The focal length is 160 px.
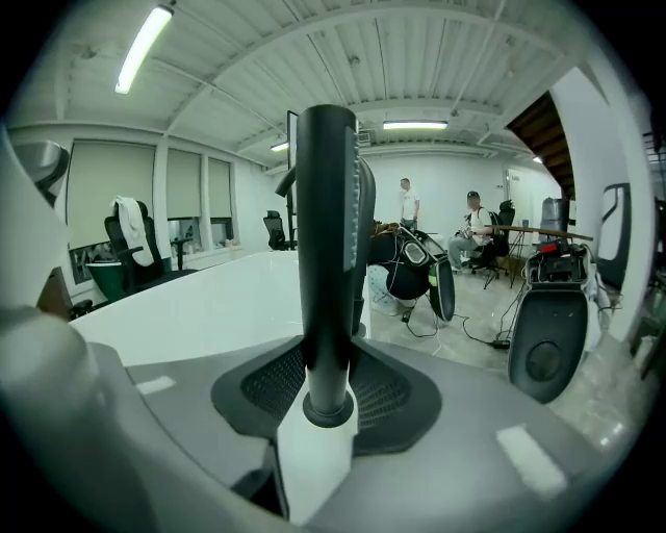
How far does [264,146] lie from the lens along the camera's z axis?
3.031m

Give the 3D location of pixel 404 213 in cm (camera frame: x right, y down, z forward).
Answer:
(159.2, -106.0, 316.0)

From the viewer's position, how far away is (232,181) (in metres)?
3.189

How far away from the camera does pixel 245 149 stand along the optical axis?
2.833 m

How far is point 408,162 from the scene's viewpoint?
312.9cm

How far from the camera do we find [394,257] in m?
1.067

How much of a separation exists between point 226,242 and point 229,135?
234.3 centimetres

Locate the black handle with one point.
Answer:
(325,207)

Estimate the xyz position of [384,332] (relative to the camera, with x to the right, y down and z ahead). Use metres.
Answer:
(0.428, 0.559, 1.164)

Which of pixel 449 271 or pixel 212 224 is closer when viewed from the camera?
pixel 449 271

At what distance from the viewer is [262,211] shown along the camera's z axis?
408.5 cm

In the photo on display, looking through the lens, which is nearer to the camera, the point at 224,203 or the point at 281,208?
the point at 224,203

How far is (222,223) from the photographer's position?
327.9 centimetres

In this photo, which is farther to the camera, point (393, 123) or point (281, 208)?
point (281, 208)

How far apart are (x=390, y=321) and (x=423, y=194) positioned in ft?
10.832

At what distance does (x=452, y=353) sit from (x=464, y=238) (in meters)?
1.742

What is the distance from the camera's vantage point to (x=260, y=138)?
8.624 ft

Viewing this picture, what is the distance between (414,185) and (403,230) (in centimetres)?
305.5
